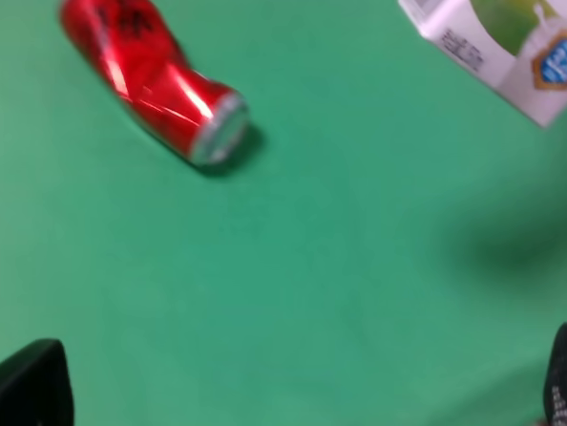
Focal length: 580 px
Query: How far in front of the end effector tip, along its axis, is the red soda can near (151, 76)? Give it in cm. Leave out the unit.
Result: 26.0
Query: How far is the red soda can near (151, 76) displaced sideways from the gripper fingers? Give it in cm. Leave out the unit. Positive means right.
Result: -8.3
